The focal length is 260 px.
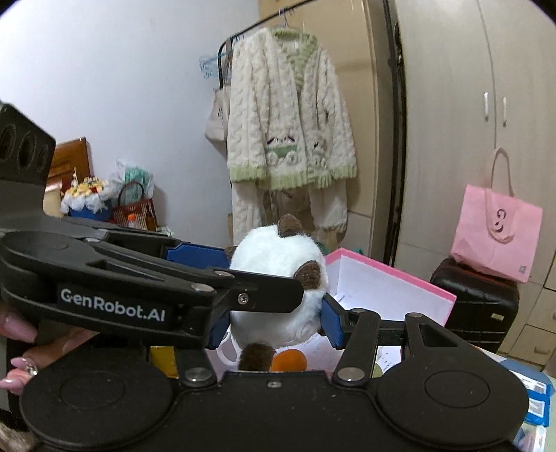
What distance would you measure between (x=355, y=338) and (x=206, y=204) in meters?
1.496

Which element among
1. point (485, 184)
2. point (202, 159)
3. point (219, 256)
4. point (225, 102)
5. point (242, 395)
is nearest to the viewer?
point (242, 395)

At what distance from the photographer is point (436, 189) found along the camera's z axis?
0.818 m

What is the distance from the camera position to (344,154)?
1.005m

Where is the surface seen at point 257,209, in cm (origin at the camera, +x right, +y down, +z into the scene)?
(-6.3, -12.2, 99.6)

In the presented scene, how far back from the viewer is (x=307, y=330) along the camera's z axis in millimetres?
133

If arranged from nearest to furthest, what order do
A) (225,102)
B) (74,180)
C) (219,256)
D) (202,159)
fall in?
(219,256) < (74,180) < (225,102) < (202,159)

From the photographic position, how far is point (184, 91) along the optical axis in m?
1.163

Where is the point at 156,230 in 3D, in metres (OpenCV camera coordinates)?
(-0.540, -0.051, 1.106)

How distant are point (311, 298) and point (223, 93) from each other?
4.301ft

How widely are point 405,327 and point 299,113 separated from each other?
99.1 cm

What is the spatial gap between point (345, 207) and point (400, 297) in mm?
942

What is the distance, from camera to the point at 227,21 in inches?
43.61

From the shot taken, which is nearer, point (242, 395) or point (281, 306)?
point (242, 395)

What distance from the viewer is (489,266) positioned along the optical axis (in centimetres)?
62.2

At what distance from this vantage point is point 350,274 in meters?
0.413

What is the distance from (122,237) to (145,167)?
125.1 centimetres

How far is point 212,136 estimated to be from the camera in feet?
4.330

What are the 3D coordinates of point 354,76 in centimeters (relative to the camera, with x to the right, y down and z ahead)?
(36.6, -74.3, 95.3)

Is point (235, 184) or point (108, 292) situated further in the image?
point (235, 184)

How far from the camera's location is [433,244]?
89.1 cm

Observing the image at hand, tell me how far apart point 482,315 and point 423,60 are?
0.915 metres
